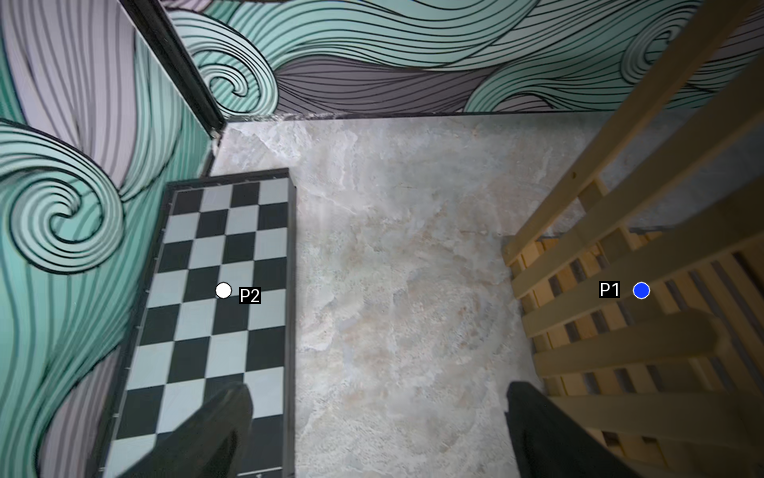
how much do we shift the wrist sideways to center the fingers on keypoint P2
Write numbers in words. Sixteen centimetres to the left
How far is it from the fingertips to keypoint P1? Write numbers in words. Eighteen centimetres
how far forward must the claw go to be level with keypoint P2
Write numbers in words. Seventeen centimetres
